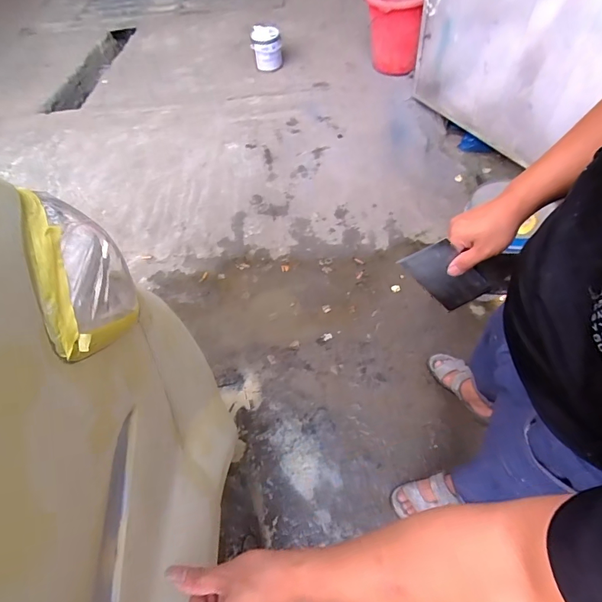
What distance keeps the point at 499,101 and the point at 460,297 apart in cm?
135.5

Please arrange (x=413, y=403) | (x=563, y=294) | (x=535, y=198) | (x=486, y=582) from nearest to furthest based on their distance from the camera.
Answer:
(x=486, y=582)
(x=563, y=294)
(x=535, y=198)
(x=413, y=403)

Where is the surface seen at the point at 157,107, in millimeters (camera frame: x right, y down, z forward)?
(-841, -1131, 2272)

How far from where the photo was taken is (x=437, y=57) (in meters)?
1.70

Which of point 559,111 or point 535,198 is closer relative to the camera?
point 535,198

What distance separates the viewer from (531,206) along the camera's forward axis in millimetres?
473

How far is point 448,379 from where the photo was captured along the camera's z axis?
125.7 cm

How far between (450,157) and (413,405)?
52.43 inches

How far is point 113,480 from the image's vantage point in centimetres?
33.6

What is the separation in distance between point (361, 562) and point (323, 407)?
0.96 m

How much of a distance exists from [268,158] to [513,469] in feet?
5.63

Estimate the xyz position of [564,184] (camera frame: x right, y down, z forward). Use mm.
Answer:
(305, -135, 450)

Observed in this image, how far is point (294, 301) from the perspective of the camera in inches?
60.30

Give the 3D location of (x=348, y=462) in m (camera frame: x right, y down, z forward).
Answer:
(0.144, 0.488, 1.174)

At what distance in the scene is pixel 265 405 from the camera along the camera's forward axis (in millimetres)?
1300

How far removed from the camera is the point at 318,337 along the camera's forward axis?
56.60 inches

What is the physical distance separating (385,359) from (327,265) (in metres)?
0.48

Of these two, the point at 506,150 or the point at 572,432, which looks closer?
the point at 572,432

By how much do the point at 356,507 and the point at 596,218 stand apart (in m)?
1.04

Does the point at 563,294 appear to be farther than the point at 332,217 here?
No

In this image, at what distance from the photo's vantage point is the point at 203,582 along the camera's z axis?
36.8 centimetres

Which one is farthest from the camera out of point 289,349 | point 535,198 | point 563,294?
point 289,349

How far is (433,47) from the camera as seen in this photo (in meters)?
1.70
